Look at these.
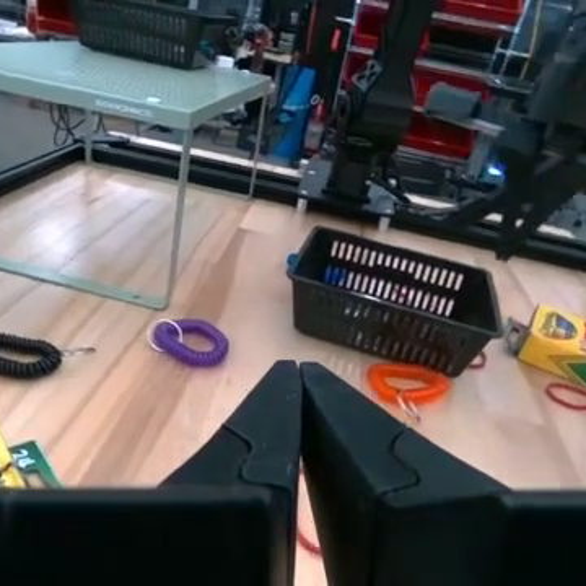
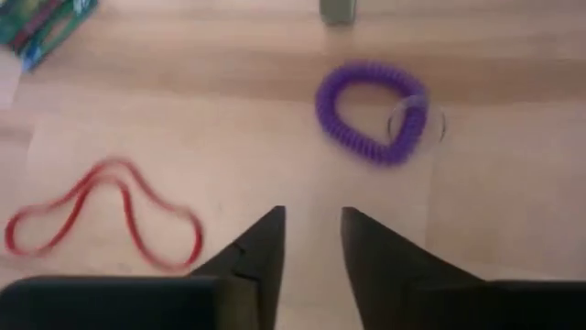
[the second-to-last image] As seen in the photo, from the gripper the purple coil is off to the left.
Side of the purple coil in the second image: right.
